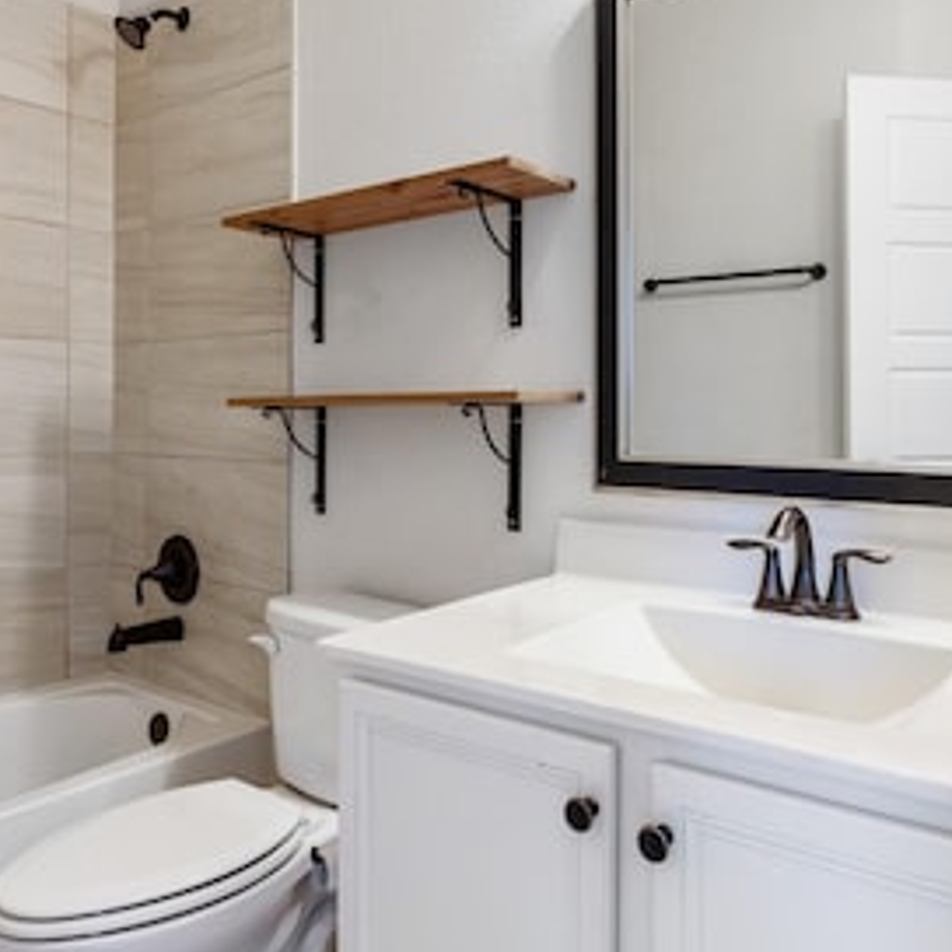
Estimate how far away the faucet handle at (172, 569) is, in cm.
217.0
